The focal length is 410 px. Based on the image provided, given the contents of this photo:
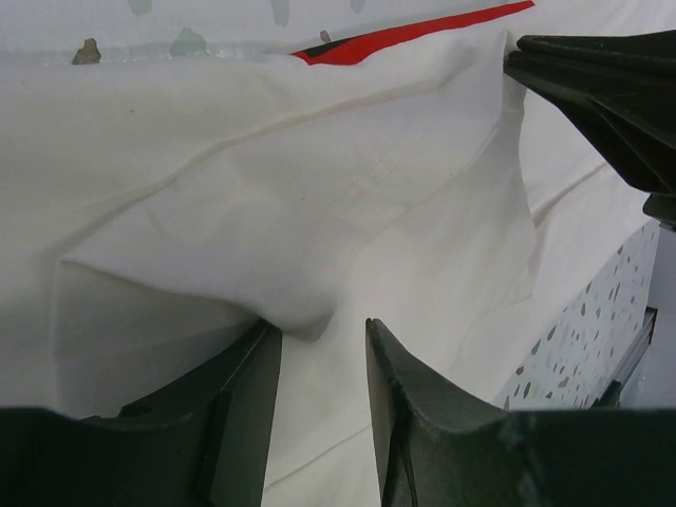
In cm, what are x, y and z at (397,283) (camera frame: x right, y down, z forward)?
(2.5, 1.2, 19.1)

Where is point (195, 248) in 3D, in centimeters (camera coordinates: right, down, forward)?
(-4.4, -0.2, 12.2)

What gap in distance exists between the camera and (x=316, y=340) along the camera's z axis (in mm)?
168

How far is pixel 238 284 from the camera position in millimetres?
134

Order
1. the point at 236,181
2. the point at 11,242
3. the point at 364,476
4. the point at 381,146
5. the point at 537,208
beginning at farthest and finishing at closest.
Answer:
the point at 537,208, the point at 364,476, the point at 381,146, the point at 236,181, the point at 11,242

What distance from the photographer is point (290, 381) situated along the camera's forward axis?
0.547 feet

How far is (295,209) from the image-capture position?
0.142 metres

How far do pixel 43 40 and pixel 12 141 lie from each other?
2.5 centimetres

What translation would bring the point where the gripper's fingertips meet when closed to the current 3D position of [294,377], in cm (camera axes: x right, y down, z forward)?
(-1.2, 2.5, 1.9)

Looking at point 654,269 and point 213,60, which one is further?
point 654,269

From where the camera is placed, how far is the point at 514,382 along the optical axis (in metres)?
0.342

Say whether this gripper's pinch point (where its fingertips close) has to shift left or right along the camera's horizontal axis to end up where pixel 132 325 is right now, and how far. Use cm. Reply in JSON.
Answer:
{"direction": "left", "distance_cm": 5.4}

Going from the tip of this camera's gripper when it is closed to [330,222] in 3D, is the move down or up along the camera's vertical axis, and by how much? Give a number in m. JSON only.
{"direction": "up", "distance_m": 0.037}

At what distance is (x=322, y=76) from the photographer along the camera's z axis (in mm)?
131

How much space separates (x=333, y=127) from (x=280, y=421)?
116 mm

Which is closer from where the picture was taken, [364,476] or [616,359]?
[364,476]

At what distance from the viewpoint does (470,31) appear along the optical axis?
0.175 m

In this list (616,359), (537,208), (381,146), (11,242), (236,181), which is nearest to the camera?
(11,242)

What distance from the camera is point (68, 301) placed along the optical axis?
0.107m

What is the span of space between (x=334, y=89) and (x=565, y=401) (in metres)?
0.473

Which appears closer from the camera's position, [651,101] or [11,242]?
[11,242]

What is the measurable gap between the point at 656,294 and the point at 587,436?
84.8 centimetres

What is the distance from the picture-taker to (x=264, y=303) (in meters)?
0.143

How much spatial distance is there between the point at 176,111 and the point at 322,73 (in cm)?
4.9

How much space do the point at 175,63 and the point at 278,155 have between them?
0.038 m

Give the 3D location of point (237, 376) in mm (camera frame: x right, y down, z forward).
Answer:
(-24, 26, 90)

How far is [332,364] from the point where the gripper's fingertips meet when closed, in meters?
0.036
